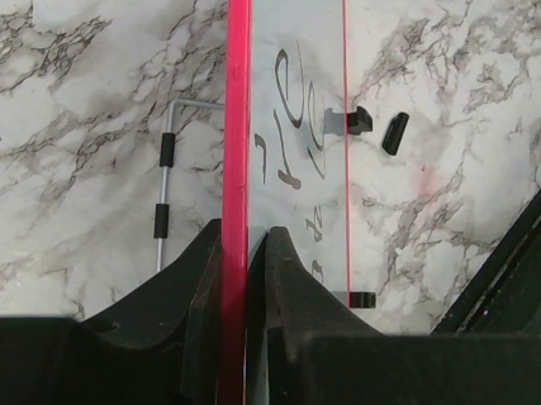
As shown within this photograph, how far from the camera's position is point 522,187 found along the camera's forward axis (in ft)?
1.650

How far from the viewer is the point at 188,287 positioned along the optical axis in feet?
0.313

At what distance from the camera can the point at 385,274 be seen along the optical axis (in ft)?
1.429

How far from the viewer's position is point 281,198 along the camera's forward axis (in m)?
0.164

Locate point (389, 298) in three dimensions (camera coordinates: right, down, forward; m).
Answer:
(0.103, 0.082, 0.434)

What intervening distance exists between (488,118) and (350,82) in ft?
0.520

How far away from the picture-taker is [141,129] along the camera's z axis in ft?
1.238

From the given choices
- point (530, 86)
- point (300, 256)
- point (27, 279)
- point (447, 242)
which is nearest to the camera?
point (300, 256)

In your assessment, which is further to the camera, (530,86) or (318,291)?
(530,86)

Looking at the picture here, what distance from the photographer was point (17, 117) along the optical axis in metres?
0.349

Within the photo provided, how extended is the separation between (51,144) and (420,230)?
318 mm

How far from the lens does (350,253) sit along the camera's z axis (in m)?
0.425

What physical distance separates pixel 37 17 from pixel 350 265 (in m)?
0.316

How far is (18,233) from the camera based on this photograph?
1.117 ft

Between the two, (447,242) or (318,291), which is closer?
(318,291)

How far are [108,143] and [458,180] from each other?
1.051ft

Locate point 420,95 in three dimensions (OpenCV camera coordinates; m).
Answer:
(0.144, -0.103, 0.473)

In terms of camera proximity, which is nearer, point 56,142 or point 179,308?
point 179,308

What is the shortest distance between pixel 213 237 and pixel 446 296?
1.233 feet

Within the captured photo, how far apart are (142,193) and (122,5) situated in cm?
15.1

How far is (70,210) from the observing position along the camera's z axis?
1.160ft

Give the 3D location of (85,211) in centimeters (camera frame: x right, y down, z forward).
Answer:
(-13.4, 0.7, 35.7)

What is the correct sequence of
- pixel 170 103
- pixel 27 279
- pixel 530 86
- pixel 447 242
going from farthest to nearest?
pixel 530 86, pixel 447 242, pixel 170 103, pixel 27 279
